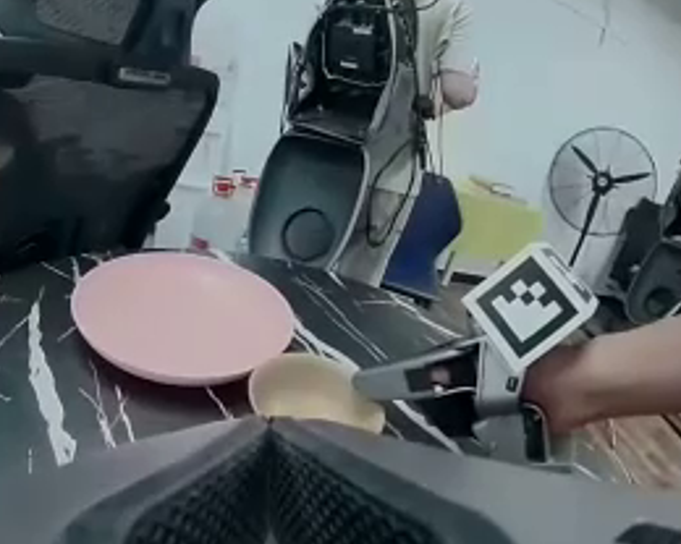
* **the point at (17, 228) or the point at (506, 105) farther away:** point at (506, 105)
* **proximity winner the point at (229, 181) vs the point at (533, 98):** point at (229, 181)
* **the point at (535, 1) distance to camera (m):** 2.23
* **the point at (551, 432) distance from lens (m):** 0.29
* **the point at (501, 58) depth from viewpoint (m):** 2.34
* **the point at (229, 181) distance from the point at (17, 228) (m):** 1.42
